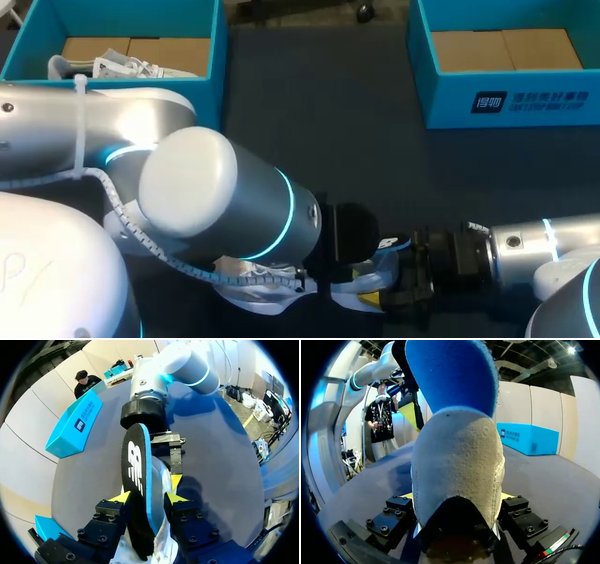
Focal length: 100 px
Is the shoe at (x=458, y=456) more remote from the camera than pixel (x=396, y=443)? No.
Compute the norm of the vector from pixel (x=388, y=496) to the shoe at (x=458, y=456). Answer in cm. About 17.5 centimeters.
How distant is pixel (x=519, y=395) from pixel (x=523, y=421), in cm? About 54.9 centimeters.
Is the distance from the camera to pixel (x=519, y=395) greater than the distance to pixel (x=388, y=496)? Yes.
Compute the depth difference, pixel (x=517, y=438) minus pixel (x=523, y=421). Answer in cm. About -109.0 centimeters.
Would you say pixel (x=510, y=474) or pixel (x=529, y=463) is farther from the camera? Pixel (x=529, y=463).
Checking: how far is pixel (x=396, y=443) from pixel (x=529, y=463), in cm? About 163.3 centimeters.
